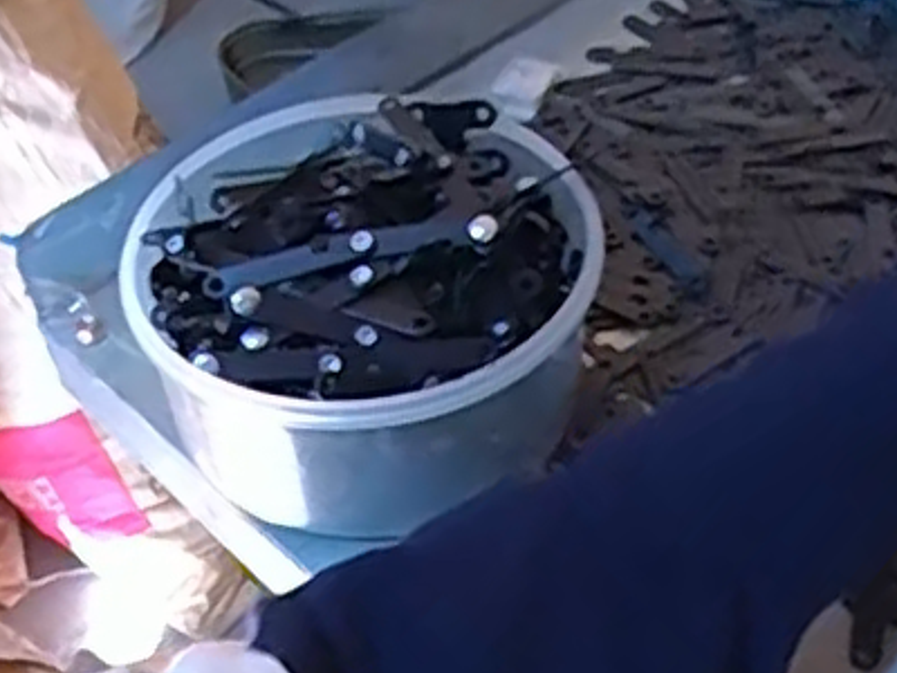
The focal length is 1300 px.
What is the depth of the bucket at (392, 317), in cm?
42.8
